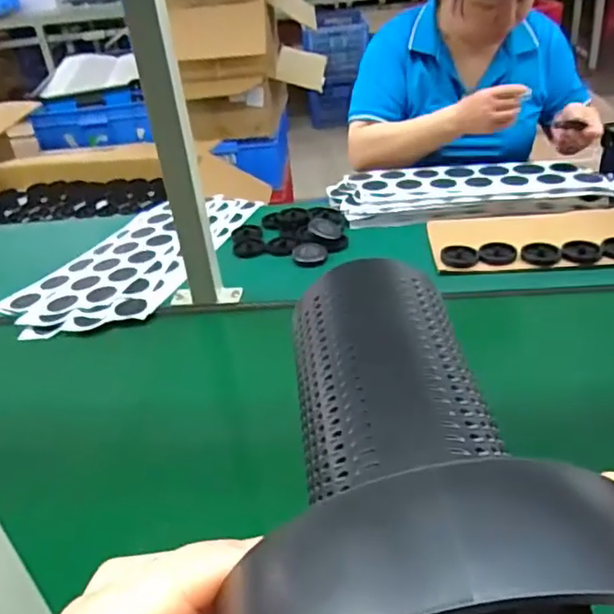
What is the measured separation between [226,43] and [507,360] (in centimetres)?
142.5

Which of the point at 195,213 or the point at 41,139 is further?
the point at 41,139

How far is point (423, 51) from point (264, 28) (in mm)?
953

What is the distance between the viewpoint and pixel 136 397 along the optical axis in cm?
90.9

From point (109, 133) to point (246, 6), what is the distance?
2.065 ft

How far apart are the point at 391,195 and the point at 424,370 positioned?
33.83 inches

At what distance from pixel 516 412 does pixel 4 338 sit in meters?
0.727

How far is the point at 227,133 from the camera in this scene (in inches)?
80.48

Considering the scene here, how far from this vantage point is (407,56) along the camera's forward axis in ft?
3.549

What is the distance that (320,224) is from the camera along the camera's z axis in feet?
3.063

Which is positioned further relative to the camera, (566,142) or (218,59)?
(218,59)

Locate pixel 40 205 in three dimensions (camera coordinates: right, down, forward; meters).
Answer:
(-0.629, -0.241, 1.433)

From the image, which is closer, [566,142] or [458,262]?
[458,262]

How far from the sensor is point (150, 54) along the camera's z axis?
659 mm

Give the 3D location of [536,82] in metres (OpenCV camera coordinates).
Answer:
(0.416, -0.407, 1.101)

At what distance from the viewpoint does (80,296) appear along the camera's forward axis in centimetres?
88.6

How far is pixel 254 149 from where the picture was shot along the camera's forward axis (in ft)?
6.882

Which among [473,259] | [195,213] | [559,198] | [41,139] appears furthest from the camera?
[41,139]

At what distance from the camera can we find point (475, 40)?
1.017 meters

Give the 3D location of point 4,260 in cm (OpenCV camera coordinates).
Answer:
(-63.0, -9.7, 126.3)

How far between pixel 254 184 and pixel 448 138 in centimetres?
54.2

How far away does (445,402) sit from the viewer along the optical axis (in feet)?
0.501

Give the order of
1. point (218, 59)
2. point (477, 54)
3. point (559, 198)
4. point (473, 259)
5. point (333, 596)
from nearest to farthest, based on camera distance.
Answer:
point (333, 596) → point (473, 259) → point (559, 198) → point (477, 54) → point (218, 59)
